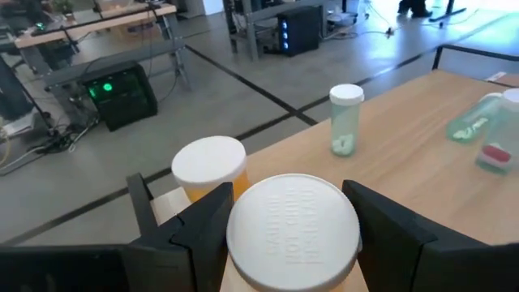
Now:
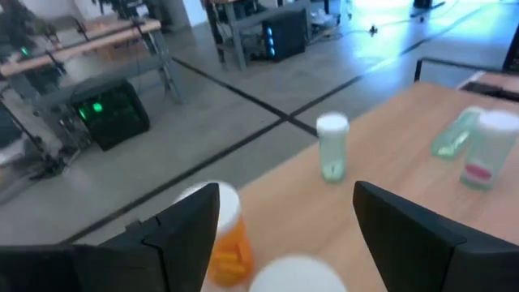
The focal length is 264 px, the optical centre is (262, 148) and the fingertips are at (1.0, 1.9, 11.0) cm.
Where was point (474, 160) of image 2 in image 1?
[492, 143]
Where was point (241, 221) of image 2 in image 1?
[244, 174]
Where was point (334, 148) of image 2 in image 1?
[346, 121]
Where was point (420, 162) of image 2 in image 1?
[434, 144]
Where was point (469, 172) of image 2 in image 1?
[486, 155]
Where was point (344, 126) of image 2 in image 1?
[359, 96]
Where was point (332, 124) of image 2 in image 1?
[346, 93]
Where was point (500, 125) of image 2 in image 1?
out of view
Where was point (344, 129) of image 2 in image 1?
[358, 98]
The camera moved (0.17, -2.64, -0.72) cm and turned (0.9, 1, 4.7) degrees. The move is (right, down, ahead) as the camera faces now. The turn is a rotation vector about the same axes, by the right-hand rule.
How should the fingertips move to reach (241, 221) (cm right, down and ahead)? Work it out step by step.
In image 1: (244, 174)
Lens distortion: small
Without the rotation = (244, 174) rotated by (-0.9, -1, -4.7) degrees = (242, 180)
Shift in y = 180 - 221 = -41 px
Pixels from centre = 180 - 148 = 32 px
Depth = (focal length * move down - pixels from centre * move ahead) / shift = (264 * (-2.64) - 32 * (-0.72)) / (-41) = (-696.96 - (-23.04)) / (-41) = -673.92 / (-41) = 16.4 cm
Right of the camera = (x - centre x) * depth / focal length = (241 - 262) * 16.4 / 264 = -1.3 cm
Down from the camera = (y - centre y) * depth / focal length = (221 - 148) * 16.4 / 264 = 4.5 cm
Offset = (right, down, depth) - fingertips = (-1.3, 4.5, 16.4) - (1.0, 1.9, 11.0) = (-2.3, 2.6, 5.4) cm
Between the fingers? no
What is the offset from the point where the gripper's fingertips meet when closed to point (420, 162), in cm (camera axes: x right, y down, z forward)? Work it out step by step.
In image 1: (434, 144)
Lens distortion: small
Without the rotation = (434, 144) rotated by (-0.9, -1, -4.7) degrees = (427, 134)
Shift in y = 134 - 162 = -28 px
Pixels from centre = 134 - 148 = -14 px
Depth = (focal length * move down - pixels from centre * move ahead) / shift = (264 * (-2.64) - (-14) * (-0.72)) / (-28) = (-696.96 - 10.08) / (-28) = -707.04 / (-28) = 25.3 cm
Right of the camera ~ 15.4 cm
Down from the camera ~ 1.4 cm
Offset = (right, down, depth) - fingertips = (15.4, 1.4, 25.3) - (1.0, 1.9, 11.0) = (14.4, -0.5, 14.3) cm
Between the fingers? no
